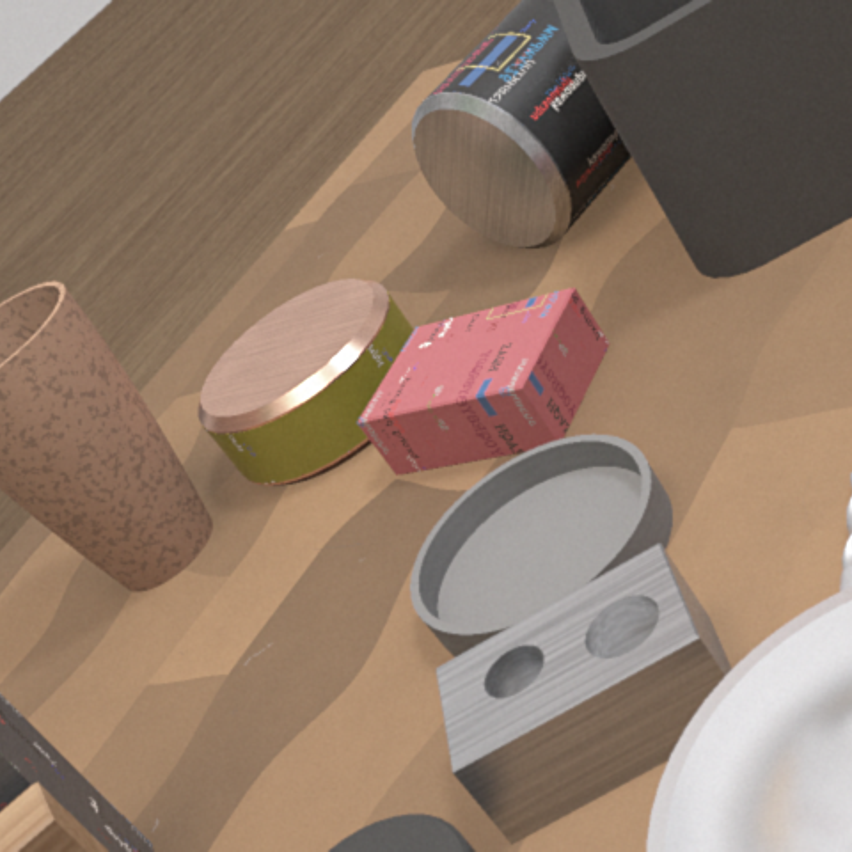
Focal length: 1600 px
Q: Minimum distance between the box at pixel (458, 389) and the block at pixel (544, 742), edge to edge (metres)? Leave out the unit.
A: 0.112
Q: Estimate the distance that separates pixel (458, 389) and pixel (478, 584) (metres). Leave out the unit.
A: 0.076
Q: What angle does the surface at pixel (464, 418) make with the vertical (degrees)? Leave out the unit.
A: 0
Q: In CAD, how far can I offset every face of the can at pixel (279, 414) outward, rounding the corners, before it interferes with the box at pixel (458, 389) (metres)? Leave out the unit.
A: 0.012
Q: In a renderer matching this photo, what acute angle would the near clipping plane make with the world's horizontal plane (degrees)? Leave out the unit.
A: 63
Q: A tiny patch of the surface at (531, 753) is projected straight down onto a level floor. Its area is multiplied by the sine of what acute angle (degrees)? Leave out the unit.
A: 0
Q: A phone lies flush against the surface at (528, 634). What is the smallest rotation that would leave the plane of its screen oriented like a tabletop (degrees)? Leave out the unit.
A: 0
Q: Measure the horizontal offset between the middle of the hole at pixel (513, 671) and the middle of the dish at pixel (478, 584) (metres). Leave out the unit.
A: 0.075
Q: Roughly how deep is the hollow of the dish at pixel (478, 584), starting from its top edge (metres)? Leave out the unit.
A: 0.011
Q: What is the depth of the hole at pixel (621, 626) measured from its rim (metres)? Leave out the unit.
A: 0.010
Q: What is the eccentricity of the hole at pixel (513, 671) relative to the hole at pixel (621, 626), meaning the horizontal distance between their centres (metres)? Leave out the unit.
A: 0.029
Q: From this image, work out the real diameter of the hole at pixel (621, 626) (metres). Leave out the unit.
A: 0.020
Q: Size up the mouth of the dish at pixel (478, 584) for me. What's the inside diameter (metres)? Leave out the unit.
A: 0.073
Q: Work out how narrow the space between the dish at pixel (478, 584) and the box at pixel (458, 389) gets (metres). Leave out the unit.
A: 0.017
